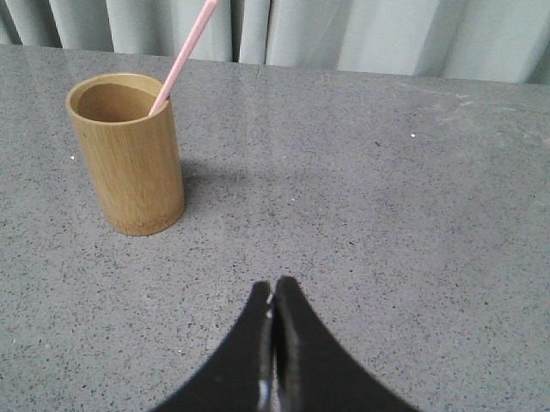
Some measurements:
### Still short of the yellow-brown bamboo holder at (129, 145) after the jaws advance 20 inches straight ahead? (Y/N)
N

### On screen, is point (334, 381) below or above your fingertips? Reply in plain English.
Point (334, 381) appears below the fingertips in the 2D image.

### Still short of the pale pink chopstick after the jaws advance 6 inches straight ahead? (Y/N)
Y

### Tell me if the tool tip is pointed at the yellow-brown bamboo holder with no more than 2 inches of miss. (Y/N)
N

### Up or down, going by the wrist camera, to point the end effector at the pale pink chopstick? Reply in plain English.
Up in the wrist-cam view.

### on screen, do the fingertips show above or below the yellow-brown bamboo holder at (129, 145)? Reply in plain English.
The fingertips appear below the yellow-brown bamboo holder at (129, 145) in the picture.

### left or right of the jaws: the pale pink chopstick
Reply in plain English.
It's left for the pale pink chopstick.

